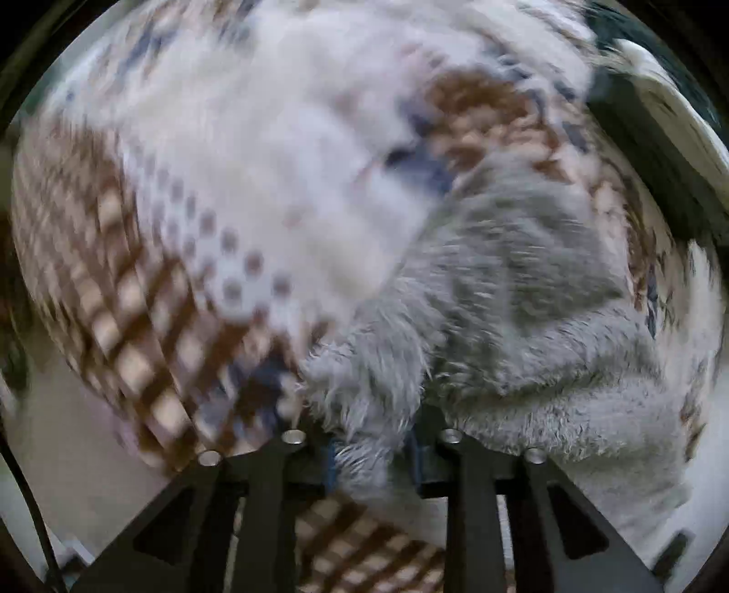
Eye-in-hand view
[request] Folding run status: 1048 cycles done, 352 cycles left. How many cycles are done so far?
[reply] 1048 cycles
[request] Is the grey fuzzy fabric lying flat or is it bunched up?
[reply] It's bunched up, with visible folds and creases.
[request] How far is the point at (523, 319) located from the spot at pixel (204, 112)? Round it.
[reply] 21 centimeters
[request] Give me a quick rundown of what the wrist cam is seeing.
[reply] A dark two-fingered gripper reaches in from the bottom edge toward a fuzzy grey piece of fabric. The grey fabric lies on a larger patterned cloth with brown and cream checks, a dotted strip and pale areas. The corners of the view are dark.
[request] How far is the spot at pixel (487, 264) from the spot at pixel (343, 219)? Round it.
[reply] 7 centimeters
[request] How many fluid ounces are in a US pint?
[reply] There are 16 US fluid ounces in a US pint.
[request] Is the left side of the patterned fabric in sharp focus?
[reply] No, it's blurry
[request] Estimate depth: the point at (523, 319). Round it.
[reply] 12 centimeters
